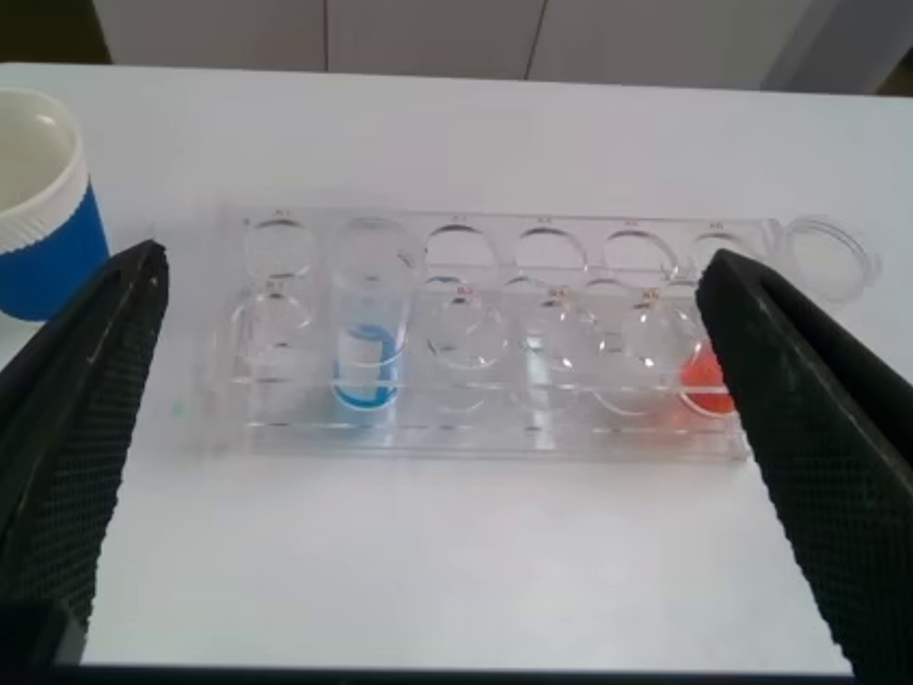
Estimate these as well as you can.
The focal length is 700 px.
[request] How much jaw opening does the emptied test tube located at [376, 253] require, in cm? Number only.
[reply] 2.9
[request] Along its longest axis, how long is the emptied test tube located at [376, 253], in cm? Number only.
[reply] 7.5
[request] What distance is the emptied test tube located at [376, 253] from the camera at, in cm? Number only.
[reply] 27.1
